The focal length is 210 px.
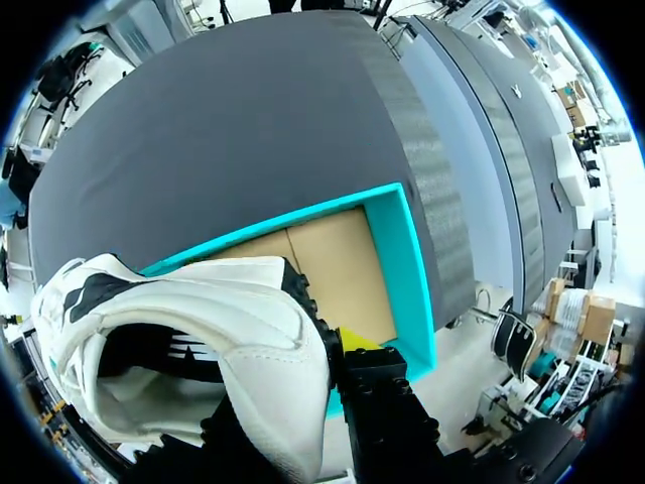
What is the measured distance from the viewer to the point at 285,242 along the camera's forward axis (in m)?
0.366

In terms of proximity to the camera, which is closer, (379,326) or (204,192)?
(204,192)

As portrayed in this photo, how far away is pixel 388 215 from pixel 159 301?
292 millimetres

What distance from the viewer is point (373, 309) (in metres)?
0.392

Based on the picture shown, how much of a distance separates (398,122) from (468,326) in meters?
1.732

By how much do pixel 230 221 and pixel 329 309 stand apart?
9.43 inches

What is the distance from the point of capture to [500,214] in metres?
0.530

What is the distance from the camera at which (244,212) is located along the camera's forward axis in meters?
0.357

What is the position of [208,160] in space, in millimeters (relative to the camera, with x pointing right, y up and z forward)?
(-214, 164, 341)

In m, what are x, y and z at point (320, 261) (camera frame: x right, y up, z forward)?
(0.001, -0.026, 0.375)

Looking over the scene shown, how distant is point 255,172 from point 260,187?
0.029m

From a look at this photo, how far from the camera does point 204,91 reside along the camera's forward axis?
32.6 centimetres

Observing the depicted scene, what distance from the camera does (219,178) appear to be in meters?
0.346

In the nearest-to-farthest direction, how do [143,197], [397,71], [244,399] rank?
1. [244,399]
2. [143,197]
3. [397,71]

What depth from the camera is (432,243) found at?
0.413 m

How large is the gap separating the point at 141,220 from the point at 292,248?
0.332 metres

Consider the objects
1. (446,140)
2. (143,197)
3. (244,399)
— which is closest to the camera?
(244,399)

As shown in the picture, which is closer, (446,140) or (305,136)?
(305,136)

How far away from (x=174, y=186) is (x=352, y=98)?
40.7cm

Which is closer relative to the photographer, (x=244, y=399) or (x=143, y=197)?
(x=244, y=399)

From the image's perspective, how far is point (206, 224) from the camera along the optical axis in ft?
1.139

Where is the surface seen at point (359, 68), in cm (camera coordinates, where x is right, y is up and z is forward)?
(9.3, 43.0, 37.1)

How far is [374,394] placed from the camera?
6.3 cm
